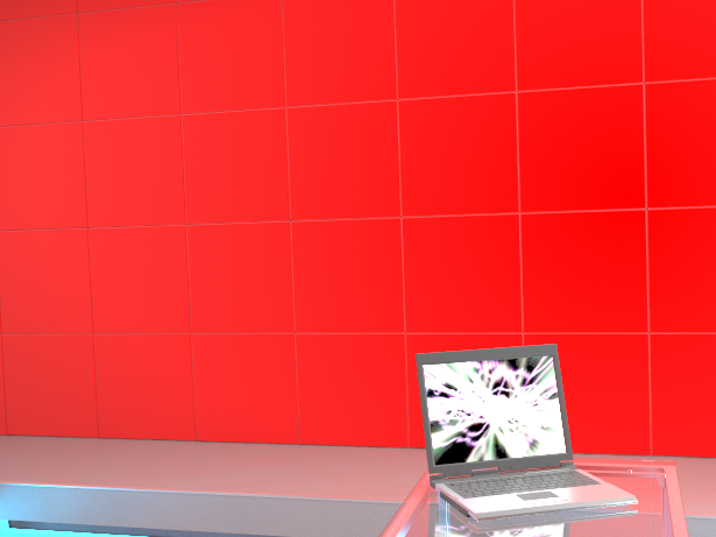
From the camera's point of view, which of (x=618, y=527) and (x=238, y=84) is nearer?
(x=618, y=527)

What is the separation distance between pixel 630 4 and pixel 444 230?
117 cm

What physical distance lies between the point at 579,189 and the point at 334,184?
1033mm

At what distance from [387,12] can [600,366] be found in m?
1.72

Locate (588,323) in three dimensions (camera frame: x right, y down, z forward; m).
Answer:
(0.94, 0.22, 4.27)

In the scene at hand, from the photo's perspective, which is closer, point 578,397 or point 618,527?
point 618,527

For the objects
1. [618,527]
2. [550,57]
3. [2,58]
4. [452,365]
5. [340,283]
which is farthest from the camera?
[2,58]

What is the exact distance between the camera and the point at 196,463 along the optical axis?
4332mm

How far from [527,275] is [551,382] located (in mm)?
1995

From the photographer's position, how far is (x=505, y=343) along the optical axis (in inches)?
171

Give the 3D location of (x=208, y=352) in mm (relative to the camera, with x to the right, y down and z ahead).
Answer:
(-681, 383, 4693)

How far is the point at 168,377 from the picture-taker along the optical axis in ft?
15.6

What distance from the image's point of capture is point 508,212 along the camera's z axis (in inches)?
170

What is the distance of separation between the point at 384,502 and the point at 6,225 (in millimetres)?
2403

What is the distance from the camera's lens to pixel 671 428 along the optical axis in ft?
13.8

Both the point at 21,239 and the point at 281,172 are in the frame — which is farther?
the point at 21,239

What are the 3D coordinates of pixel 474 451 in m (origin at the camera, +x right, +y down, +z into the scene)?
(0.25, 0.40, 2.27)

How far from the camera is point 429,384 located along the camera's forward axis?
228 cm

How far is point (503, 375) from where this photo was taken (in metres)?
2.33

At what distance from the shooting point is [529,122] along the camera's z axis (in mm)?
4273

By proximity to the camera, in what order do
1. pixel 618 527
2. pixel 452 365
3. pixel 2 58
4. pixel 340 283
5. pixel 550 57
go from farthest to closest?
pixel 2 58
pixel 340 283
pixel 550 57
pixel 452 365
pixel 618 527

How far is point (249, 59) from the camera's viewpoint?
4551 mm

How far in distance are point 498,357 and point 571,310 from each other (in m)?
2.03
